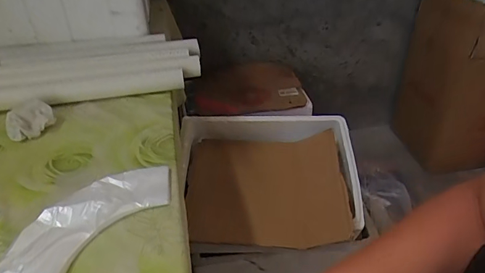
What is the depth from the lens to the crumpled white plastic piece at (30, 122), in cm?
57.2
